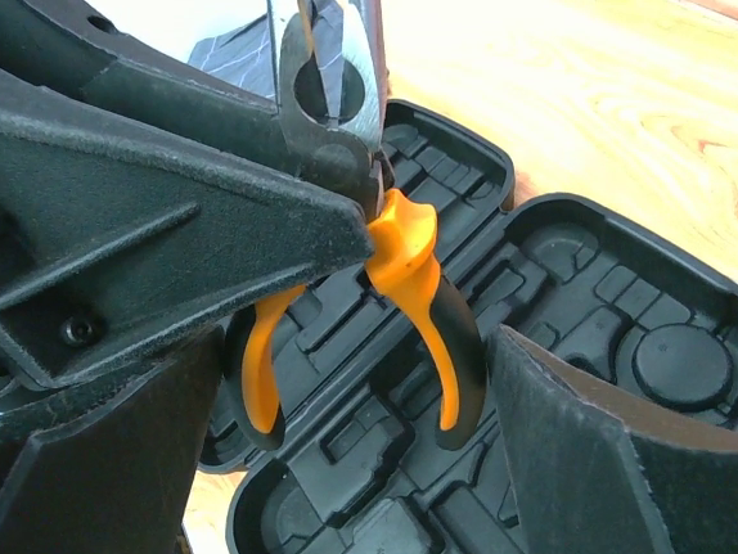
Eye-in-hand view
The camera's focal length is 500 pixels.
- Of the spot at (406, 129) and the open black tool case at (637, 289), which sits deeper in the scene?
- the spot at (406, 129)
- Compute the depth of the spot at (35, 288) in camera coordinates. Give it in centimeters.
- ~10.5 centimeters
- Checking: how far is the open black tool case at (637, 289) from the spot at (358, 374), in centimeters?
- ~14.8 centimeters
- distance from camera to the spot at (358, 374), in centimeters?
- ~26.5 centimeters
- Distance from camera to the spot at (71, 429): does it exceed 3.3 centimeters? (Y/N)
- Y
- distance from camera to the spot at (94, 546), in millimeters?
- ~83 millimeters
